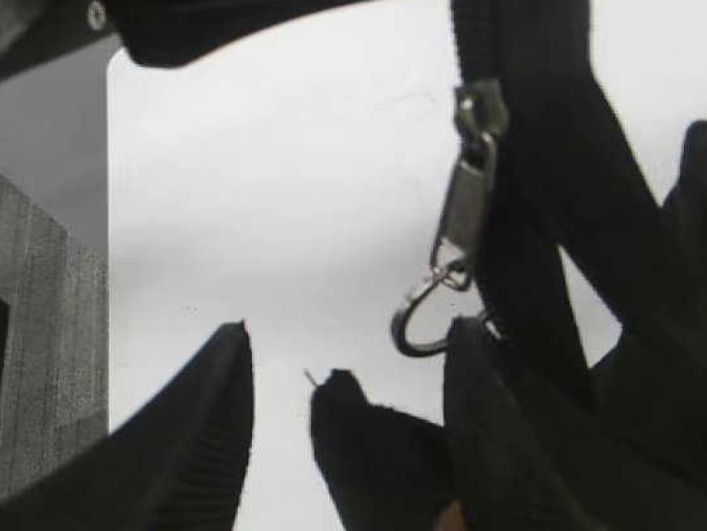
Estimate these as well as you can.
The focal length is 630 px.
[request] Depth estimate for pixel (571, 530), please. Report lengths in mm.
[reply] I'd say 63 mm.
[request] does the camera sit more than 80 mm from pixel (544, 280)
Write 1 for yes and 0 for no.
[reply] 1
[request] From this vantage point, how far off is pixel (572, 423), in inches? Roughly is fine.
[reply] It's 3 in away.
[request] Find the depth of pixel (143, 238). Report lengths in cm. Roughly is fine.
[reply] 42 cm or so.
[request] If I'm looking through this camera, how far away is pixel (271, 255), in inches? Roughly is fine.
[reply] Somewhere near 15 in.
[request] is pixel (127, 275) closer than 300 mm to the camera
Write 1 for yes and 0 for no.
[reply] 0
